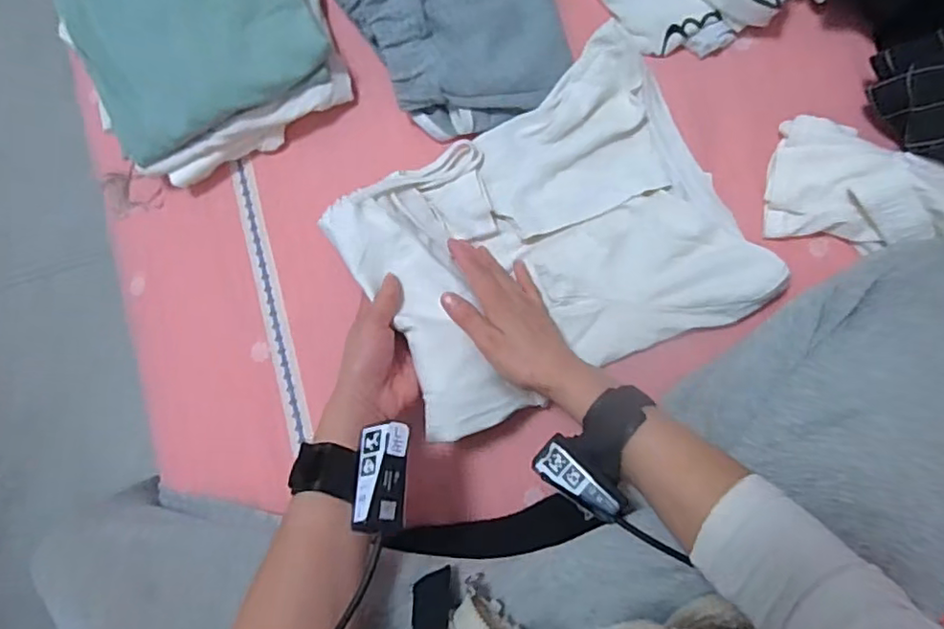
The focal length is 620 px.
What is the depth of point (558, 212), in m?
0.493
